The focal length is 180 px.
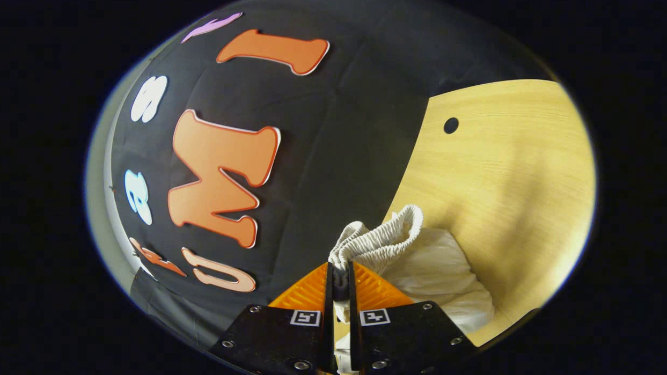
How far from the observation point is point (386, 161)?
17.79 inches

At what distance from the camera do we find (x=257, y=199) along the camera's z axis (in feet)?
1.297

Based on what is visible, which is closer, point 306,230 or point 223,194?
point 223,194

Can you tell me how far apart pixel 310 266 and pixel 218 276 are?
1.281 feet

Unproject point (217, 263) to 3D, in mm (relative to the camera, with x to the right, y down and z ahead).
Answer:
(-406, 296, 442)

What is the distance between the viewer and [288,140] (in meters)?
0.369

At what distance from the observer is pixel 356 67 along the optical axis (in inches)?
13.46

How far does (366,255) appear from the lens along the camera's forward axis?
14.3cm

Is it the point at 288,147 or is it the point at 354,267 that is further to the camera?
the point at 288,147

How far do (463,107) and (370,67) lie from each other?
27.0 centimetres

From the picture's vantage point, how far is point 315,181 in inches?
16.55

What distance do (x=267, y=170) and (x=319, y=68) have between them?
1.025ft

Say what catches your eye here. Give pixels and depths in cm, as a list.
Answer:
- ribbed elastic waistband (384, 239): 14.9 cm

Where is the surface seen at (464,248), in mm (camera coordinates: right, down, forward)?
(224, 118, 212)

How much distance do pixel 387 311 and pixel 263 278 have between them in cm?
61.8

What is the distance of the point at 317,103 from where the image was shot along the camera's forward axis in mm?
356

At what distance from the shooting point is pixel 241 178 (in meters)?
0.368

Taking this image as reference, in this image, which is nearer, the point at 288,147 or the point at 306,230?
the point at 288,147
